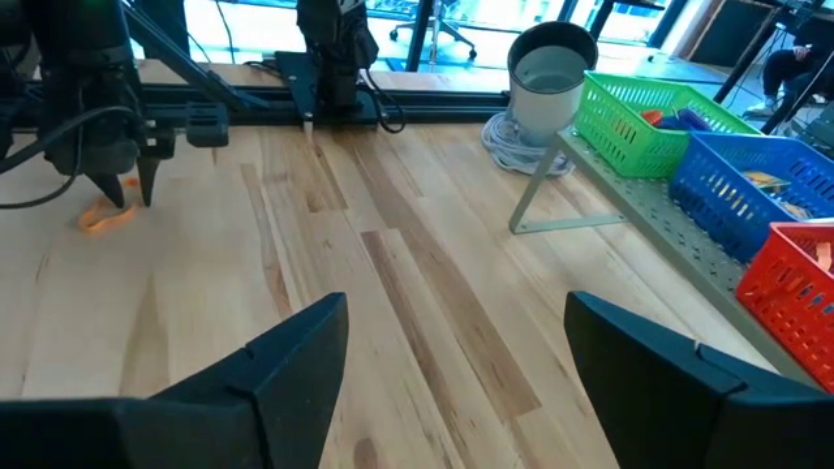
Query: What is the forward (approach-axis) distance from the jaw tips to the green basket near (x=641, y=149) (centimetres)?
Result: Around 27.3 cm
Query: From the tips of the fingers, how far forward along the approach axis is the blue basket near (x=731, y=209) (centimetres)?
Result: Around 22.0 cm
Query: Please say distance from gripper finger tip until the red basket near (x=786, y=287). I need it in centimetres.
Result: Around 26.5 cm
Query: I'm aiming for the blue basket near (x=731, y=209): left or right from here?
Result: Right
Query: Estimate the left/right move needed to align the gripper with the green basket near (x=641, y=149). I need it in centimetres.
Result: Right 17.7 cm
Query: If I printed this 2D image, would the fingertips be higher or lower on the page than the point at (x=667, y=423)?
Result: Higher
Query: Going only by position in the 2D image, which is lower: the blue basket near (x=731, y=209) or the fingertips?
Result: The fingertips
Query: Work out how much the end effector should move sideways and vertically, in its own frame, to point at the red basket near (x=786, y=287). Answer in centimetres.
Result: Right 21.6 cm / down 6.8 cm
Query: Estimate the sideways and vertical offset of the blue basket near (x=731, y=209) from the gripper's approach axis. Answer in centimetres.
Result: Right 23.0 cm / down 4.2 cm
